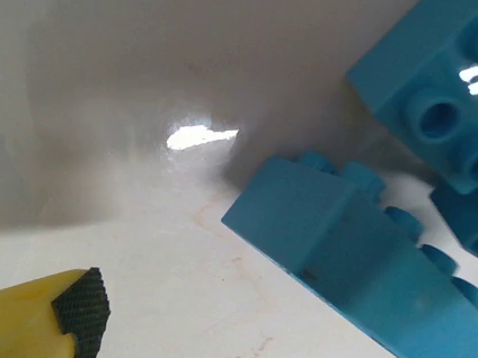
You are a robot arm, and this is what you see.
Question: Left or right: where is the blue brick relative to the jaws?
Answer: I'm going with right.

